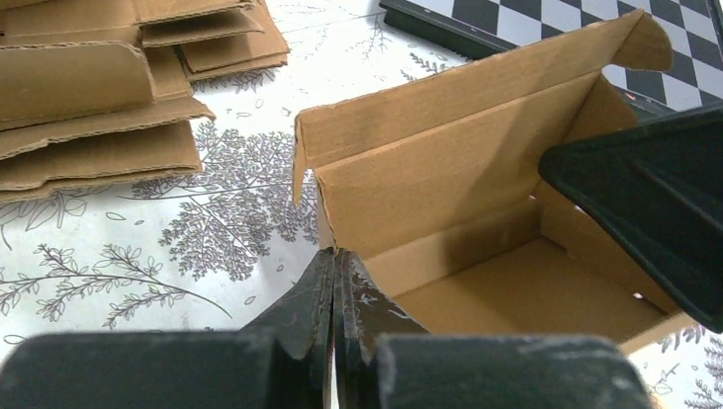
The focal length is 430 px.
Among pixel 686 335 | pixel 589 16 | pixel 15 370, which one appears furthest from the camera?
pixel 589 16

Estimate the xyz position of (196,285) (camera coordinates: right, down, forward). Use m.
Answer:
(-0.077, 0.038, 0.194)

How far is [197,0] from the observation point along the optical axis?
233mm

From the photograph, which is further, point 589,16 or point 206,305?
point 589,16

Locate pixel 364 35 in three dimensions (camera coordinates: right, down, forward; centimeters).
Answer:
(0.2, -11.8, 29.6)

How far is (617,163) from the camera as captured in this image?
14.7 centimetres

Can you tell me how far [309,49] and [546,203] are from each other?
17.2cm

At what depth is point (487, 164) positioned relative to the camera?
7.01 inches

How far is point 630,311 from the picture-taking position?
184 millimetres

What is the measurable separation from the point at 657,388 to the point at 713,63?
0.292 metres

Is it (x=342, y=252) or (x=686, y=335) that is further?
(x=686, y=335)

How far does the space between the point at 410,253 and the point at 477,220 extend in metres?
0.038

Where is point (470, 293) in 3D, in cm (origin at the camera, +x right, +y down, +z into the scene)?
(5.2, 4.3, 20.6)

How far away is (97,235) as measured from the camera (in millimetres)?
191

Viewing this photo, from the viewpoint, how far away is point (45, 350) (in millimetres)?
32

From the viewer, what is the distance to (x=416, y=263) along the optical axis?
205 millimetres

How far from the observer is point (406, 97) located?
128mm

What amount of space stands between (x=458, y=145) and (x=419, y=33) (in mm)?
176

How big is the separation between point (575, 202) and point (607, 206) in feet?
0.038

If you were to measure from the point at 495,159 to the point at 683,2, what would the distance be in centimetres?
37.3

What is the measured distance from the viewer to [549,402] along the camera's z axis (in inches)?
1.22

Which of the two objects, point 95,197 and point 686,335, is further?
point 686,335

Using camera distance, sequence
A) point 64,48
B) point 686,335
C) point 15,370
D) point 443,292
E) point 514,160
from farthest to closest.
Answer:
point 686,335, point 443,292, point 514,160, point 64,48, point 15,370
